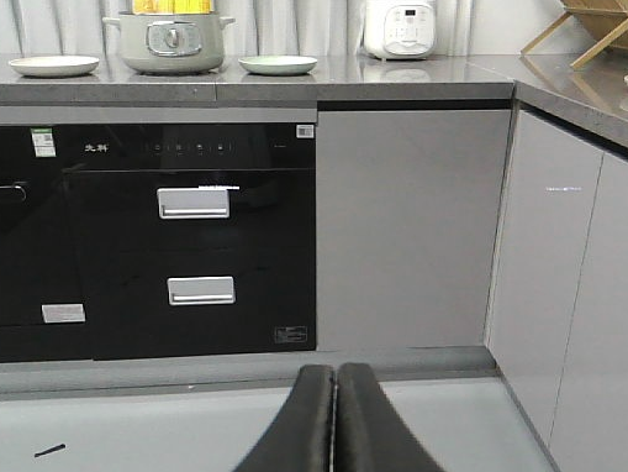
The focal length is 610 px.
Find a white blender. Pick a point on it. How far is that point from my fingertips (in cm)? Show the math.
Where the fingertips would meet: at (336, 408), depth ~ 12.0 cm
White blender: at (401, 4), depth ~ 172.2 cm
Ahead = object depth - fingertip depth = 172.2 - 12.0 = 160.2 cm
Right of the fingertips ~ 18.4 cm
Down from the fingertips ~ -73.5 cm
Total distance = sqrt(ahead**2 + right**2 + down**2) = sqrt(160.2**2 + 18.4**2 + (-73.5)**2) = 177.2 cm
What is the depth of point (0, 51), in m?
1.890
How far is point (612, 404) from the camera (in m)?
1.036
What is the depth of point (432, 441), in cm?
148.8
